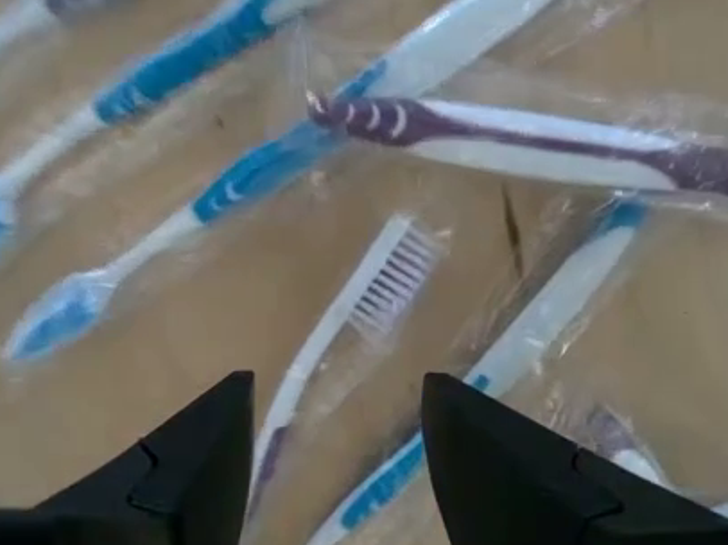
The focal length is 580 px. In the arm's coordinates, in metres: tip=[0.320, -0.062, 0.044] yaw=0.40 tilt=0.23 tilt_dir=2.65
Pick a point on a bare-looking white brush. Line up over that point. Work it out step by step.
Bare-looking white brush: at (330, 327)
Where the gripper would land: (347, 337)
Offset right in the picture: about -0.004 m
Offset up in the picture: about 0.003 m
Picture right, in the arm's axes = (cos(yaw), sin(yaw)) = (cos(0.40), sin(0.40)) = (0.921, 0.389)
Picture up, in the arm's axes = (-sin(yaw), cos(yaw)) = (-0.389, 0.921)
Move = offset right * picture right + offset up * picture up = -0.004 * (0.921, 0.389) + 0.003 * (-0.389, 0.921) = (-0.005, 0.001) m
Target = tip + move = (0.320, -0.062) + (-0.005, 0.001) = (0.315, -0.061) m
Length of the move = sqrt((-0.005)^2 + 0.001^2) = 0.005 m
Already lined up (within 0.02 m)? 0.005 < 0.02, so yes
